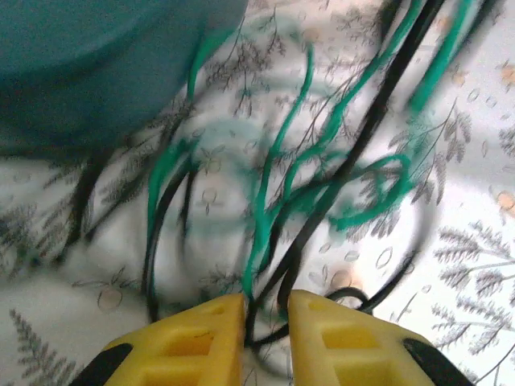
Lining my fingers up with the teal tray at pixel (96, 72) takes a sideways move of 4.3 centimetres to the left.
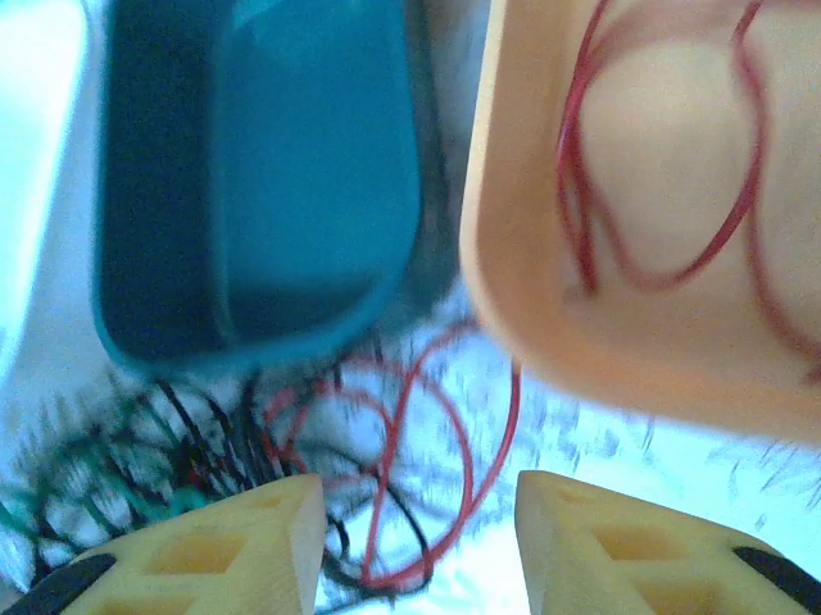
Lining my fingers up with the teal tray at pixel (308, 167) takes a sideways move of 5.6 centimetres to the left.
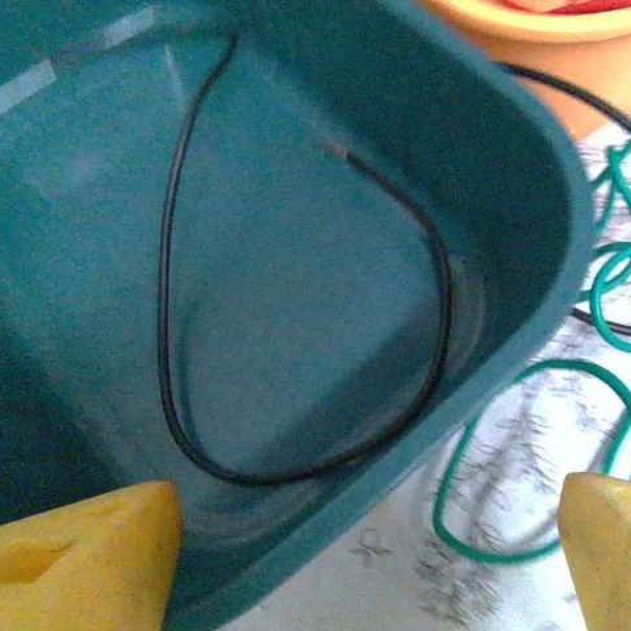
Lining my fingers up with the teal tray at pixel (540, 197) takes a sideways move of 4.4 centimetres to the right.
